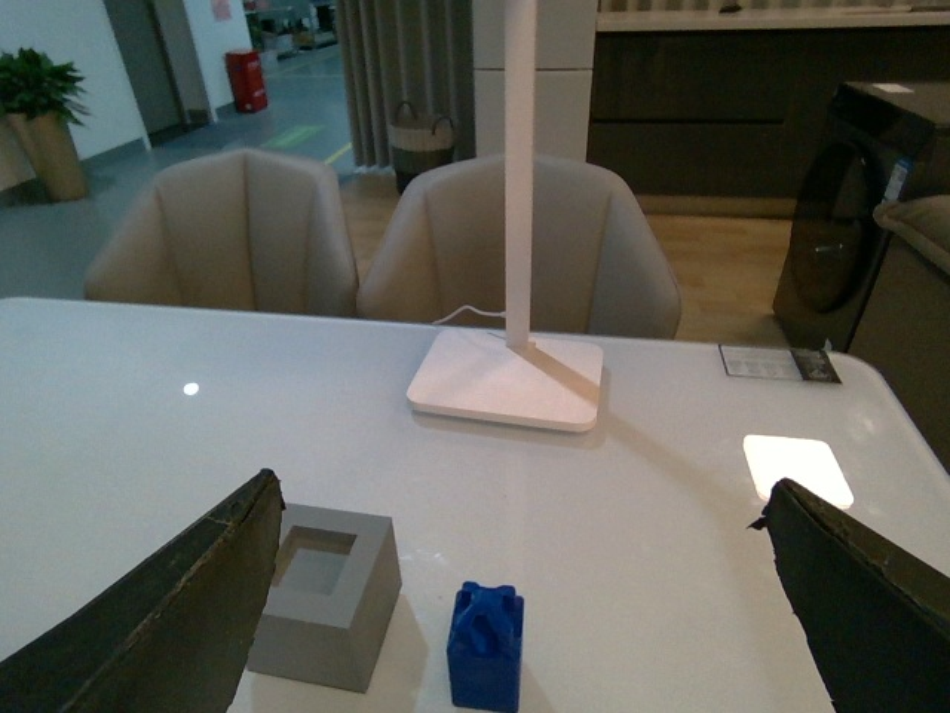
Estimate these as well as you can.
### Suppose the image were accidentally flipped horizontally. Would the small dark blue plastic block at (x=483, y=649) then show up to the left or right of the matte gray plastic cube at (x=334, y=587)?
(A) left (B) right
(A)

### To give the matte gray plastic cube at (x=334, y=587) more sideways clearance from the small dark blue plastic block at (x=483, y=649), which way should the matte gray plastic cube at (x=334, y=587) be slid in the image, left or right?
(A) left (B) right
(A)

